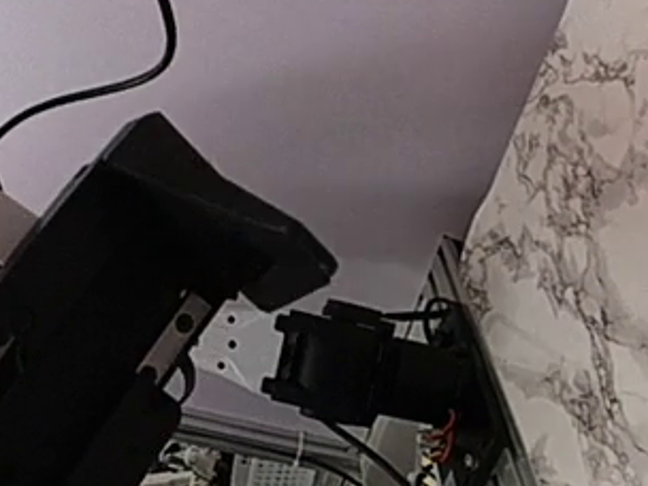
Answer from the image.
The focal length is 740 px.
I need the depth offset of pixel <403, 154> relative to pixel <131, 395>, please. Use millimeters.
Relative to the camera, pixel <403, 154> is deeper than pixel <131, 395> by 506 mm.
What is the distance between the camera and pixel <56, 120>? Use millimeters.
Pixel <56, 120> has a depth from the camera of 699 mm.
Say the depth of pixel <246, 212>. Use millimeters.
The estimated depth of pixel <246, 212> from the camera is 161 mm.
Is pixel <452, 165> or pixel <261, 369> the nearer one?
Comparing how far pixel <452, 165> and pixel <261, 369> are from the camera, the nearer is pixel <261, 369>.
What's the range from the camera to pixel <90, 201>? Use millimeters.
Pixel <90, 201> is at a depth of 198 mm.
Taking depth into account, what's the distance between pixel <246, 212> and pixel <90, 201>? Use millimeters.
As the crow flies, pixel <246, 212> to pixel <90, 201> is 60 mm.
